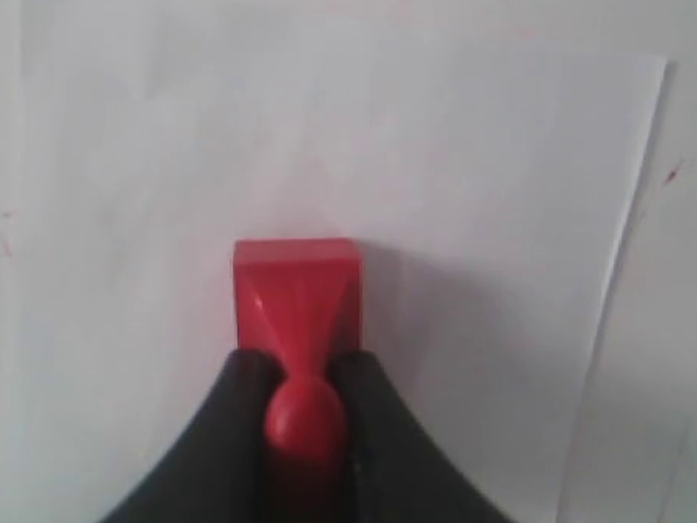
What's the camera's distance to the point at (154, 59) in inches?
5 in
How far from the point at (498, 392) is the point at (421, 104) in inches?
2 in
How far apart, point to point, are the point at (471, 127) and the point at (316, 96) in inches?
1 in
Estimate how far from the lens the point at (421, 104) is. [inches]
5 in
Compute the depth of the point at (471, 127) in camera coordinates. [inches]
5 in
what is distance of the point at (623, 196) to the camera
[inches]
5 in
